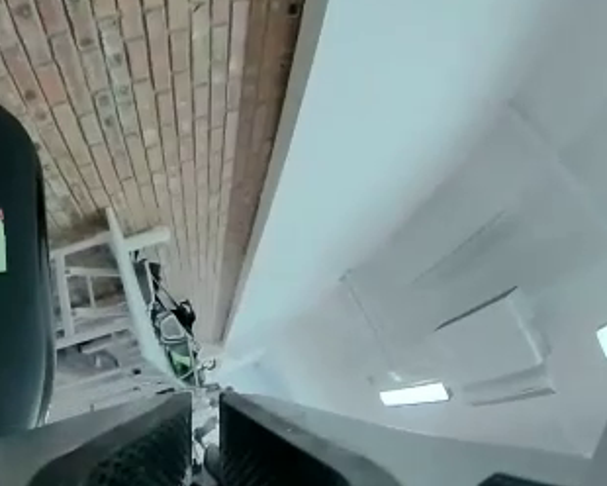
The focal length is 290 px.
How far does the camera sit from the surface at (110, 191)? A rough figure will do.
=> approximately 3 feet
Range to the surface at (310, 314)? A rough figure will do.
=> approximately 14 feet
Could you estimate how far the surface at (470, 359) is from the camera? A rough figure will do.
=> approximately 7 feet
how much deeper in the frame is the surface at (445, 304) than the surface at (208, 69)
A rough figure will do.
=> approximately 6 feet
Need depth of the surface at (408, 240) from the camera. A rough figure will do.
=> approximately 9 feet
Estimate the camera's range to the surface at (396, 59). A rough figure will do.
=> approximately 3 feet
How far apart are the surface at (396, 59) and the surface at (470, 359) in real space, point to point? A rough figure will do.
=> approximately 7 feet
